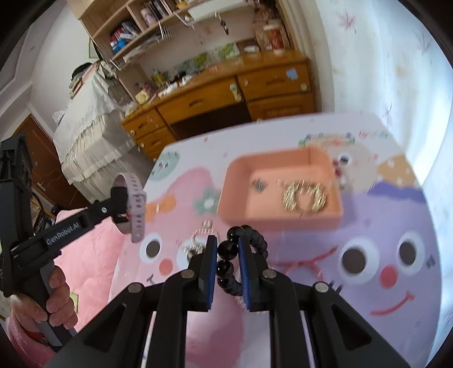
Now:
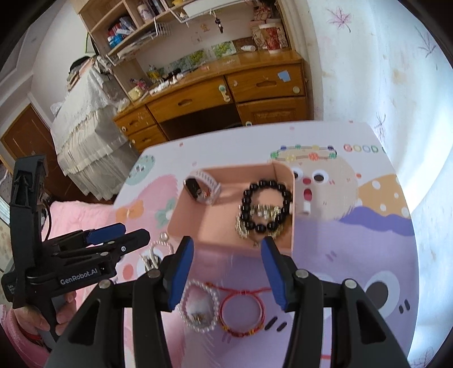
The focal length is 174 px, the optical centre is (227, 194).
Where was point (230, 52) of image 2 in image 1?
[234, 53]
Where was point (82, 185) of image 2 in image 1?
[88, 193]
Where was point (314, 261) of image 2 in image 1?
[354, 227]
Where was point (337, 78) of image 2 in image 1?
[346, 74]
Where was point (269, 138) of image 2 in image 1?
[294, 129]
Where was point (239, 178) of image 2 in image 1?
[276, 163]
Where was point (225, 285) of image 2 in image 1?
[281, 258]
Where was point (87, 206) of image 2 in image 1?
hidden
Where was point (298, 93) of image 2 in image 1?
[305, 89]
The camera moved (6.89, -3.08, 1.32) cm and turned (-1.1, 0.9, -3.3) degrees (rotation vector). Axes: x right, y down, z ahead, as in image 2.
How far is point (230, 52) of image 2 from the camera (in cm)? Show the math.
Match in image 1: (234, 53)
Lens distortion: too large to triangulate
Estimated depth ≈ 89.7 cm
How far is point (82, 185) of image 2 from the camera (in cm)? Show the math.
Match in image 1: (88, 193)
Lens distortion: too large to triangulate
Estimated depth ≈ 172.2 cm
